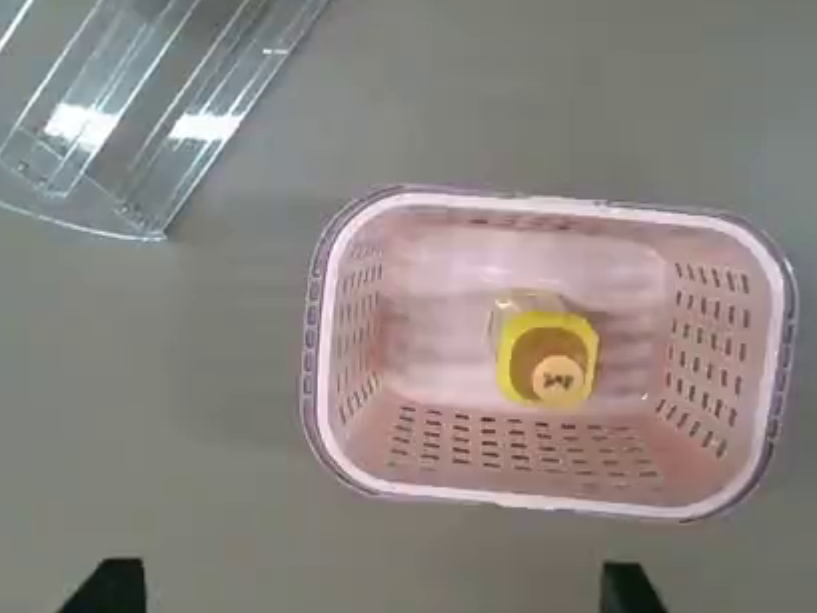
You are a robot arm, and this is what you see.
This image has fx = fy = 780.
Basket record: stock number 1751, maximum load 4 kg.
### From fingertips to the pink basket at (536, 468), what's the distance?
Approximately 0.410 metres.

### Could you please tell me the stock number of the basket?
Stock number 1751

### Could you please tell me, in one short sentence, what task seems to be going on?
A gripper seems to be placing a small item into a basket or picking it out.

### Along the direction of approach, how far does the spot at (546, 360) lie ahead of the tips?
Around 0.280 metres to go.

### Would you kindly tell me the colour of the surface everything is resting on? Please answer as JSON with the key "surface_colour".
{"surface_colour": "grey"}

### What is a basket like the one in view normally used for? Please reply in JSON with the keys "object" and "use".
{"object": "basket", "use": "holding and storing items"}

